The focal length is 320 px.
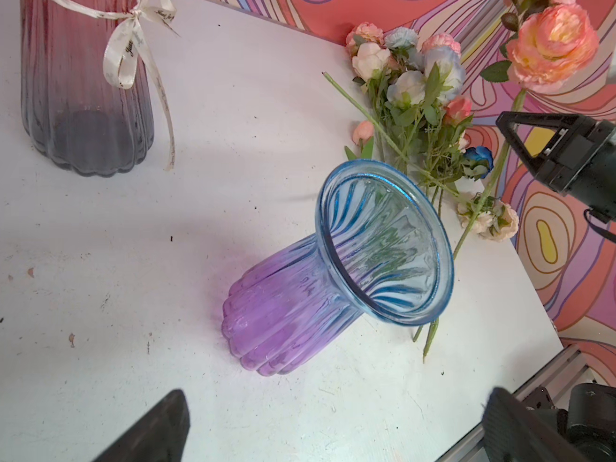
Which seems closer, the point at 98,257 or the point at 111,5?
the point at 111,5

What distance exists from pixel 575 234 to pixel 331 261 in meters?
0.724

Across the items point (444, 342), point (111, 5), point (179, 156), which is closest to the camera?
point (111, 5)

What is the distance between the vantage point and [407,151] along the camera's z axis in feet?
1.916

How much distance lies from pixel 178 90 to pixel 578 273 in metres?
0.813

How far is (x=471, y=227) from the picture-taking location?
60.4cm

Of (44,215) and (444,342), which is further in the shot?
(444,342)

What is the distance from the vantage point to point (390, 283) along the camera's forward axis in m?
0.213

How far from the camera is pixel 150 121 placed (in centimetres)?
33.8

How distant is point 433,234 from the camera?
0.207 metres

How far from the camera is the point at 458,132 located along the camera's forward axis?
0.568m

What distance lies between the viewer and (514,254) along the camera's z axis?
663mm

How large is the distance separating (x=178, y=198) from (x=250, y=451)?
255mm

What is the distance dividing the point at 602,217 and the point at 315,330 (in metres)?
0.294

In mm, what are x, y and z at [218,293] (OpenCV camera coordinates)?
(-93, 63, 347)

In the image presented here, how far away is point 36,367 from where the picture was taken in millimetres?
264

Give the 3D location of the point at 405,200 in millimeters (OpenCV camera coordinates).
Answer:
(69, -20, 214)

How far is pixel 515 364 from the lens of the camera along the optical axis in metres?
0.517

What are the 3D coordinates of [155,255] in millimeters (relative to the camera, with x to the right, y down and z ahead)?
(-151, 23, 335)

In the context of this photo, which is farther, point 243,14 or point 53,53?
point 243,14

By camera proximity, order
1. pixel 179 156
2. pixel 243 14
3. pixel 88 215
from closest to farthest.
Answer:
1. pixel 88 215
2. pixel 179 156
3. pixel 243 14

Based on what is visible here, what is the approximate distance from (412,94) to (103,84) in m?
0.494

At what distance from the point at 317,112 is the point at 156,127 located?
0.261 metres
